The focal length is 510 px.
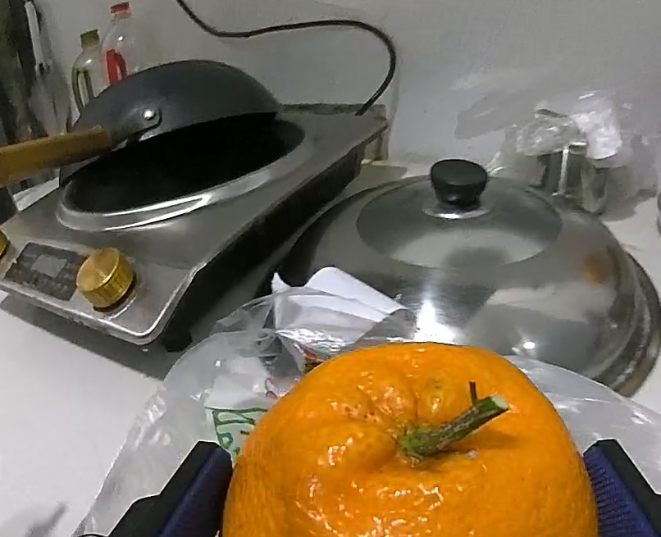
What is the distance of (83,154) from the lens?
40.0 centimetres

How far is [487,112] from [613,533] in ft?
1.86

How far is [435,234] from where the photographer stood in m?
0.34

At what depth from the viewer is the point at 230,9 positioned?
0.68 m

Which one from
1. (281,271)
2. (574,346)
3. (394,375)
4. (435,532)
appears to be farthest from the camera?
(281,271)

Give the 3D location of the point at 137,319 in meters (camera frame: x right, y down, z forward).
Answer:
(-0.125, 0.030, 0.308)

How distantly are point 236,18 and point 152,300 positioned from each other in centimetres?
53.4

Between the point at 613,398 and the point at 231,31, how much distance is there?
70.3 cm

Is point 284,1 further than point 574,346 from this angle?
Yes

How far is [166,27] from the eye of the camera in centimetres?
74.5

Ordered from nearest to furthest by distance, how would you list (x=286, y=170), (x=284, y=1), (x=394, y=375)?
(x=394, y=375) → (x=286, y=170) → (x=284, y=1)

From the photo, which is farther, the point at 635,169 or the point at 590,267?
the point at 635,169

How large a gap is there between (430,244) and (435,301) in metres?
0.05

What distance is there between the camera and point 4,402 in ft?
1.16

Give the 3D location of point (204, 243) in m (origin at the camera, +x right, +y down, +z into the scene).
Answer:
(-0.090, -0.018, 0.354)

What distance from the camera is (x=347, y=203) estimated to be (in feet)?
1.37

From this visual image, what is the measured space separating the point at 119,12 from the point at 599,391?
81.9 cm

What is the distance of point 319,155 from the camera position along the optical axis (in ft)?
1.55

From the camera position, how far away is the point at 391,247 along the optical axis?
34.6cm

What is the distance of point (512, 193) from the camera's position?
382 mm

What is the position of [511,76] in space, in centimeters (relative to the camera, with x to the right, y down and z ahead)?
(20.4, -22.9, 53.6)

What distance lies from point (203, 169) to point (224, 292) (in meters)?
0.12

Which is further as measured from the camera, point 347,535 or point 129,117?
point 129,117
